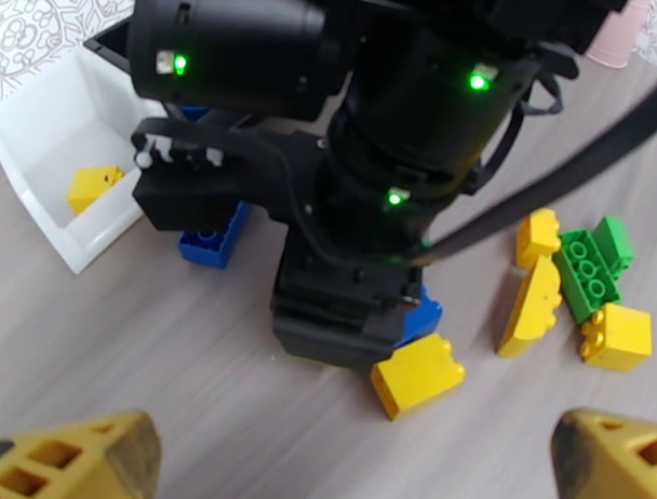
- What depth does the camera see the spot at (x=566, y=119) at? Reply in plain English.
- From the lens, the spot at (x=566, y=119) is about 40.3 centimeters away.
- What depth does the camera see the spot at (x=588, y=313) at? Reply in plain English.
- From the lens, the spot at (x=588, y=313) is about 26.1 centimeters away.
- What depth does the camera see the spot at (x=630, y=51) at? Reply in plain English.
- From the lens, the spot at (x=630, y=51) is about 46.1 centimeters away.
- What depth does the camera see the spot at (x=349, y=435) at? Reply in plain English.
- From the lens, the spot at (x=349, y=435) is about 24.2 centimeters away.
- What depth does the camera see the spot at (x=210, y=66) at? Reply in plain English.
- From the lens, the spot at (x=210, y=66) is about 11.1 centimeters away.
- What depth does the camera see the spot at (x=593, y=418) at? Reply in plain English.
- From the lens, the spot at (x=593, y=418) is about 7.9 centimeters away.
